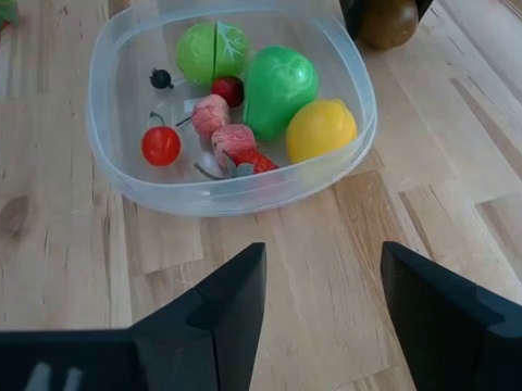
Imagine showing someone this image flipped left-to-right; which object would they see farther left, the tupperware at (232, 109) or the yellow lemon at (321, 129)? the yellow lemon
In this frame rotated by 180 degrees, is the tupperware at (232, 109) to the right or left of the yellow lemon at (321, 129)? right
